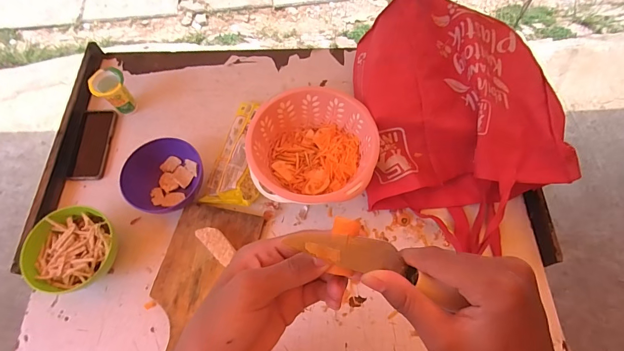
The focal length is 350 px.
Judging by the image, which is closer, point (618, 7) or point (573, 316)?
point (573, 316)

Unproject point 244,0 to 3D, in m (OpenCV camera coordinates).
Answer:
(-0.453, -1.167, 2.329)

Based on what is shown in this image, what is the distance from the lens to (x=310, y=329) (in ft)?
2.01

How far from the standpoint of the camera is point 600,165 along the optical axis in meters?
1.56

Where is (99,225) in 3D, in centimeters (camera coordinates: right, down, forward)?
(-38.7, 9.1, 63.5)

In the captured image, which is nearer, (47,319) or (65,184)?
(47,319)

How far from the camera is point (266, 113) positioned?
691mm

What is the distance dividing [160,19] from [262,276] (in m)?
2.49

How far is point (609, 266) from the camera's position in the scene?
1417 millimetres

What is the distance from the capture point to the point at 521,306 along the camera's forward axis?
194mm

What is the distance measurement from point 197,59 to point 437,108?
0.59m

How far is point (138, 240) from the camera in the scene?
2.249ft

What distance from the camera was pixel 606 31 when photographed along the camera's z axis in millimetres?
1898

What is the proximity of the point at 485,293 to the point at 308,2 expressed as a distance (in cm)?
243.0

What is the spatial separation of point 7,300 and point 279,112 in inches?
55.78

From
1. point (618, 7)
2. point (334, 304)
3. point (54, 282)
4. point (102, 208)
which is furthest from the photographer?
point (618, 7)

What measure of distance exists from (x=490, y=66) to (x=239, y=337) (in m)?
0.68

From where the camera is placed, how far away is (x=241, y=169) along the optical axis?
0.70 metres

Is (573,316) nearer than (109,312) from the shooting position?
No

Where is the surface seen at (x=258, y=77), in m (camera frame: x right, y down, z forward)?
(-0.131, -0.237, 0.847)

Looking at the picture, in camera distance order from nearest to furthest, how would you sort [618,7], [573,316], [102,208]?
[102,208]
[573,316]
[618,7]

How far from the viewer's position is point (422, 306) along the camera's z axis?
0.714 feet

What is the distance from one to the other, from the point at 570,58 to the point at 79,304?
2226 mm
